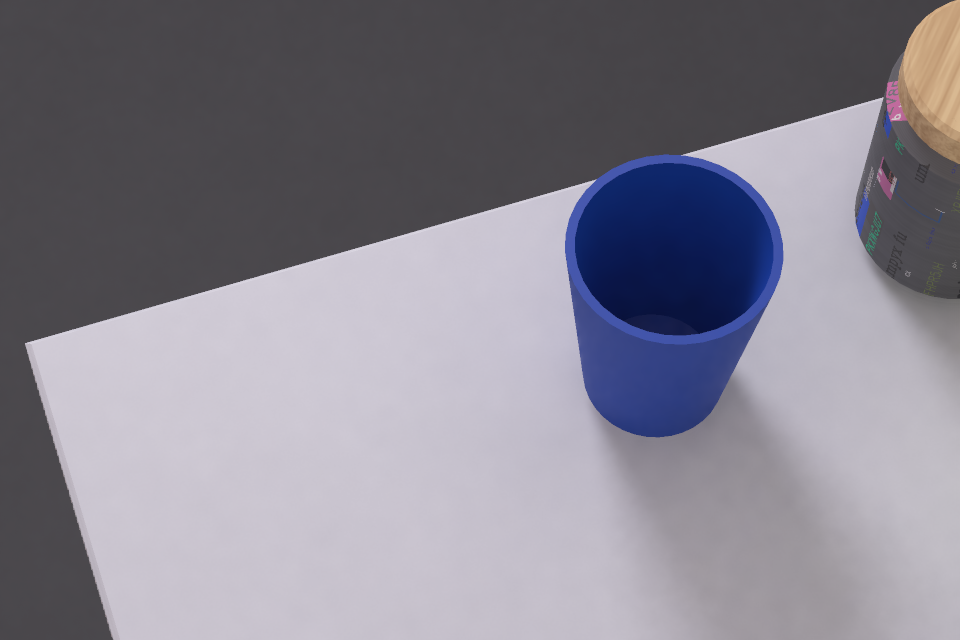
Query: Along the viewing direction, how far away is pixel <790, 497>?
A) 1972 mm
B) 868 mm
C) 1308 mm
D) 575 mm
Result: B
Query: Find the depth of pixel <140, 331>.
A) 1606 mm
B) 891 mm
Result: B
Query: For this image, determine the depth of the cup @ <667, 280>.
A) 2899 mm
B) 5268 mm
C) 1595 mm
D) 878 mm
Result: D
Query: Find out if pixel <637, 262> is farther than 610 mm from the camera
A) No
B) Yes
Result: B
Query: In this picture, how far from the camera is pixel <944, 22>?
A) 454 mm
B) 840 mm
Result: B
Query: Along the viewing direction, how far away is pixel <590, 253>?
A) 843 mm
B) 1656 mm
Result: A
